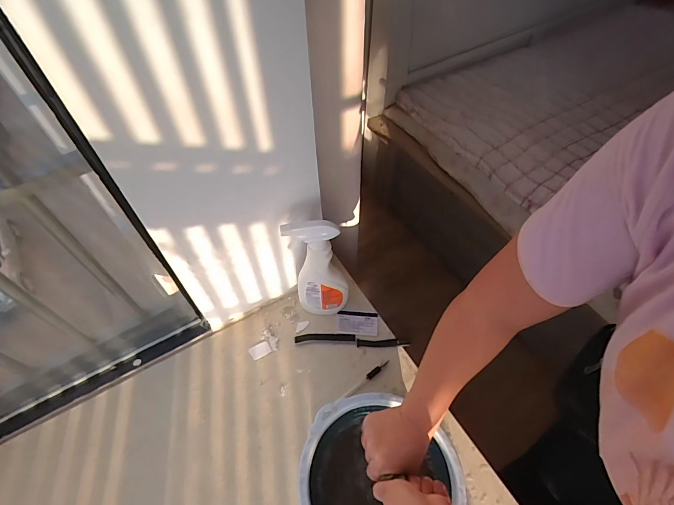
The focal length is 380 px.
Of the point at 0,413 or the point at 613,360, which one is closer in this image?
the point at 613,360

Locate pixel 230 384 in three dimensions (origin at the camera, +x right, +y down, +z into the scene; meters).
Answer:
(-0.201, 0.248, 0.708)

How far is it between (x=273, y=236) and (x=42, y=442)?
0.532 m

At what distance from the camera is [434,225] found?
1387 mm

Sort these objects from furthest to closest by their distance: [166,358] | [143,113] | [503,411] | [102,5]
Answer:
[503,411]
[166,358]
[143,113]
[102,5]

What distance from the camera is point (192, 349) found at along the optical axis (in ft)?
2.446

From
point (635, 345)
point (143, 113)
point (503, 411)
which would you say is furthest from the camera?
point (503, 411)

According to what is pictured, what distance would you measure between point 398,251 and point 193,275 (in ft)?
3.376

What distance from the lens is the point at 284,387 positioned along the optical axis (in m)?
0.703

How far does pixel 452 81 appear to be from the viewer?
1.435 m

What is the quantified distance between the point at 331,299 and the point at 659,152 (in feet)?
1.876

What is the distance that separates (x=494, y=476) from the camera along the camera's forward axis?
625 mm

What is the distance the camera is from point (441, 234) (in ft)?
4.549

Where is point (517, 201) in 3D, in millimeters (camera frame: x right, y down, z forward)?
(538, -153, 1123)

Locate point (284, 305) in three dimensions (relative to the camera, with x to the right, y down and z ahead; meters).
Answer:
(-0.111, 0.112, 0.802)

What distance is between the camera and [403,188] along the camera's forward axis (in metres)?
1.420

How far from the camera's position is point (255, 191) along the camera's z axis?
21.97 inches

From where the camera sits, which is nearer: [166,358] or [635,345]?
[635,345]

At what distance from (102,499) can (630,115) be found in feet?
5.905

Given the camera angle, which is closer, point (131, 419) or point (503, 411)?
point (131, 419)

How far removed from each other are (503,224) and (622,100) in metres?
0.782

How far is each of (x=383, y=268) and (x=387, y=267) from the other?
1.8cm

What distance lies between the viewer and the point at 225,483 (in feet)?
2.027
